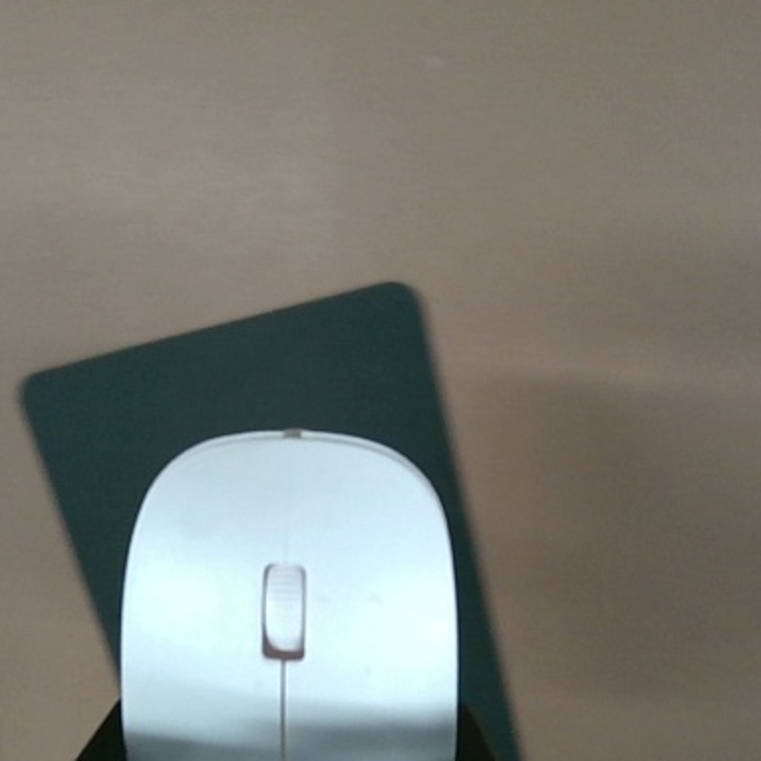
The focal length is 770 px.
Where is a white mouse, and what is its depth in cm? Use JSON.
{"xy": [289, 656], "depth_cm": 12.2}
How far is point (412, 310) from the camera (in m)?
0.26
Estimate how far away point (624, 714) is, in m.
0.29
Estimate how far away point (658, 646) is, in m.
0.28
